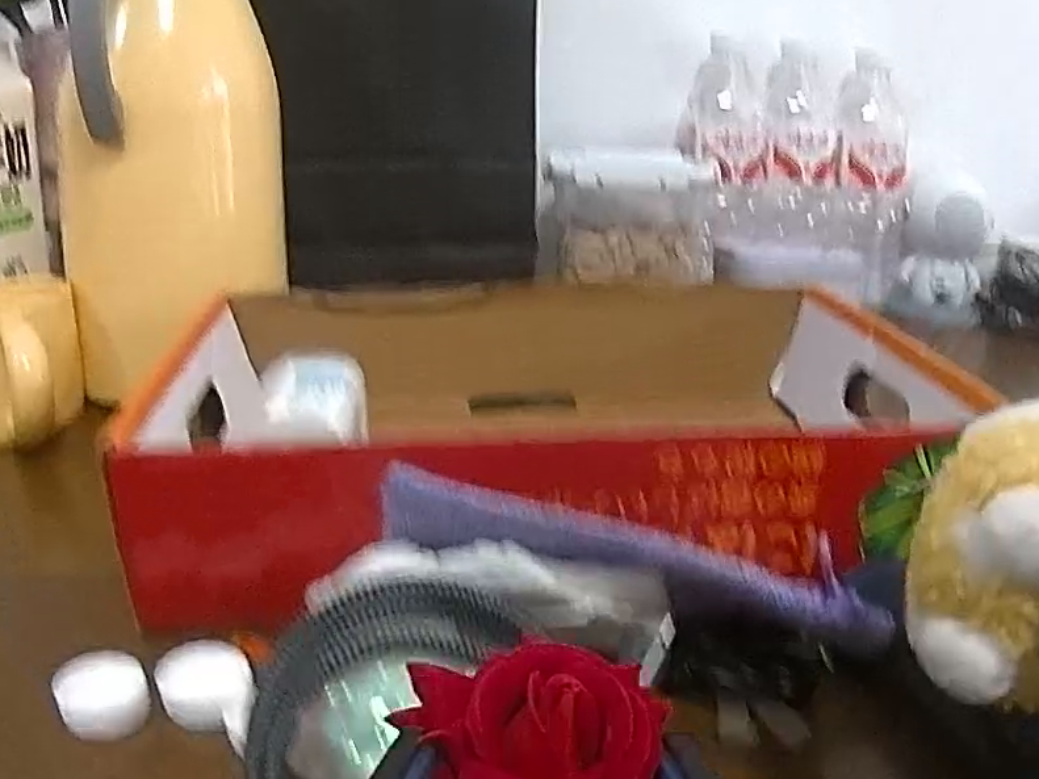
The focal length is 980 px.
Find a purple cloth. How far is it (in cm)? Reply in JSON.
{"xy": [557, 543], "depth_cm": 25.8}
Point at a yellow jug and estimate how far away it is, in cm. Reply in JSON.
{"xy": [163, 162], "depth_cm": 48.8}
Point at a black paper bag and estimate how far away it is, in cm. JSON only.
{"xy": [413, 83], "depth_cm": 62.3}
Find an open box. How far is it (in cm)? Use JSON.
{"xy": [242, 503], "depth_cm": 30.4}
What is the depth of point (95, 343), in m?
0.529
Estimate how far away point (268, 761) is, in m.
0.215
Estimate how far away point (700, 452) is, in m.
0.318
